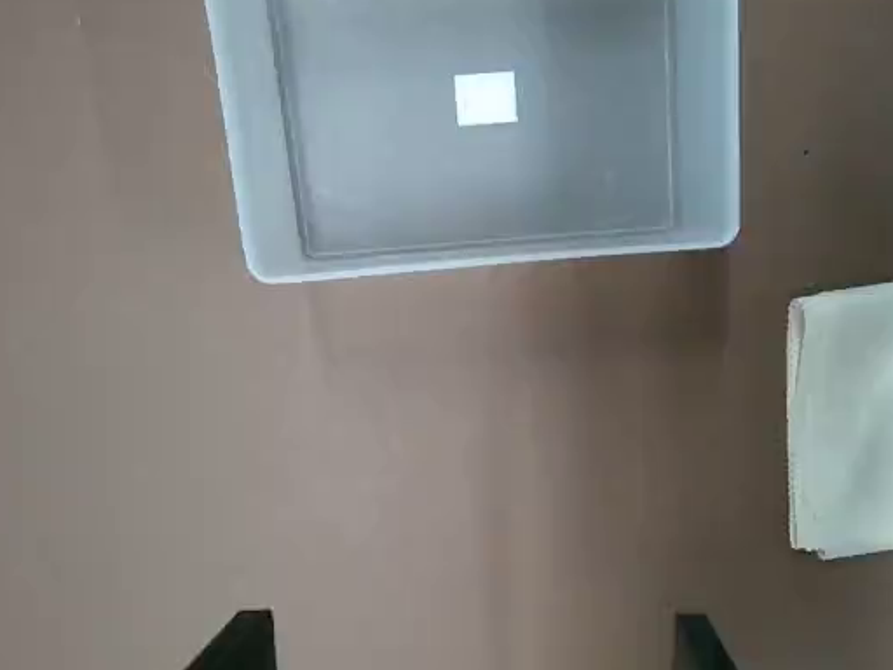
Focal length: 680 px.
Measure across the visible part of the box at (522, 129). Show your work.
True size ~ 32.6 cm
Edge pixels: (225, 129), (738, 129)
Size in the image = 738 - 225 = 513 px
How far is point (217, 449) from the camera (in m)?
0.562
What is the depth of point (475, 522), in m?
0.589
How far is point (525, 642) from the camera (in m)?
0.618
